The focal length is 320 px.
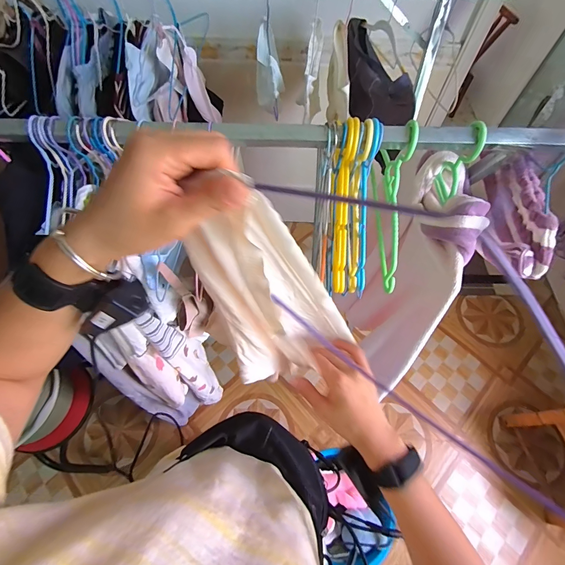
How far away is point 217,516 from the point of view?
270 mm

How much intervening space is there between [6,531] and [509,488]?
63.70 inches

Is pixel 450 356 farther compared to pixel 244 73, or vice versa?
pixel 450 356

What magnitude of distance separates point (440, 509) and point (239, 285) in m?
0.32

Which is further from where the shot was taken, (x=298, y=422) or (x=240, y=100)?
(x=298, y=422)

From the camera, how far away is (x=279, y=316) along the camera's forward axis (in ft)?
0.96

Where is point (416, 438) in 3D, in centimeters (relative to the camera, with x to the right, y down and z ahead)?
(56.9, 66.6, 135.2)

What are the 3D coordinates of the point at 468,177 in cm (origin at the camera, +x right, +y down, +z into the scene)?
(36.0, -20.4, 61.6)

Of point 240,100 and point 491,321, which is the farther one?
point 491,321

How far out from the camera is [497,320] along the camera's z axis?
159.7cm

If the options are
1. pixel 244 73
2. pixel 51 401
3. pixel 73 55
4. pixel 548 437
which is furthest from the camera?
pixel 548 437

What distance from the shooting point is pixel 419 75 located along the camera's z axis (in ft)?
2.74

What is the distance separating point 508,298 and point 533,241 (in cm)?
129.3

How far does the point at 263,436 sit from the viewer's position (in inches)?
20.42

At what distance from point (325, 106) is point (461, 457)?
1432 millimetres

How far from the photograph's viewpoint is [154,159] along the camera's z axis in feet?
0.60

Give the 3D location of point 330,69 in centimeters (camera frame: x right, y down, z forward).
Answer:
(15.3, -68.5, 102.2)

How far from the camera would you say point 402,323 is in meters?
0.70

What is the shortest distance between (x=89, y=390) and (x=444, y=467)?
1.40 metres

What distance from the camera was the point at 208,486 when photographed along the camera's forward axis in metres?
0.31

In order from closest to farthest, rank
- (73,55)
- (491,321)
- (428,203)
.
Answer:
(428,203)
(73,55)
(491,321)

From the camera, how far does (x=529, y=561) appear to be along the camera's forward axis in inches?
45.49

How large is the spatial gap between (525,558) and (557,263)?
3.997 feet
